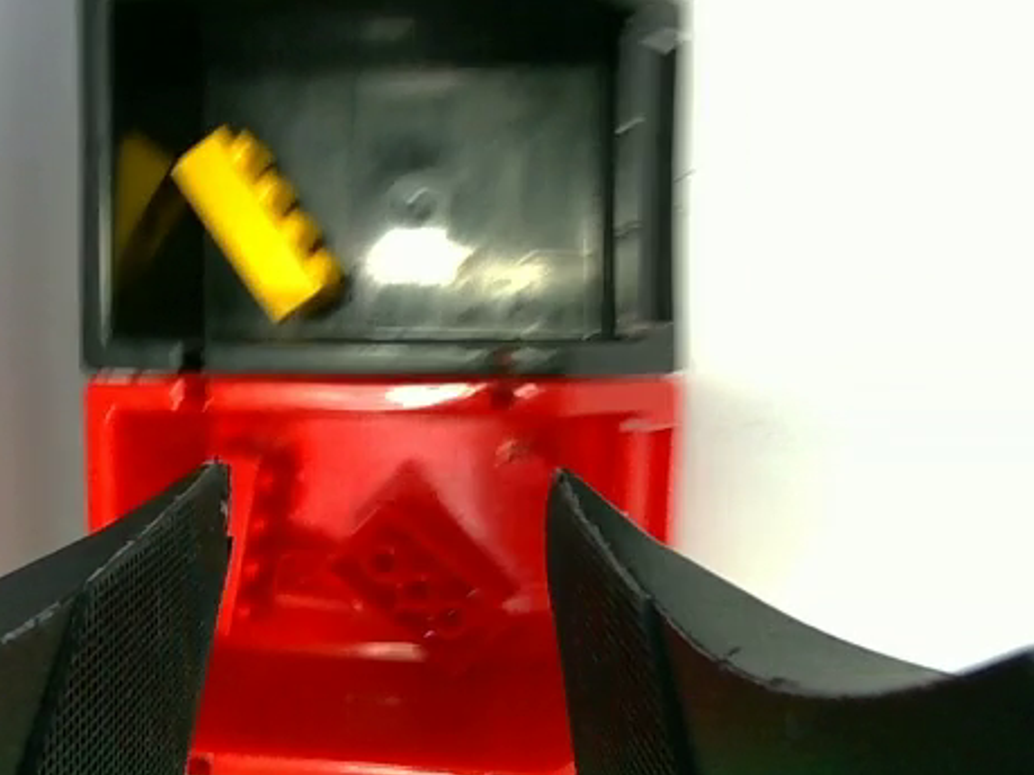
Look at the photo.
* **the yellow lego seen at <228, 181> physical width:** 0.030 metres
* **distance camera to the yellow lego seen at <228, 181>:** 0.295 metres
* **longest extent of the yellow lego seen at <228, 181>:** 0.067 metres
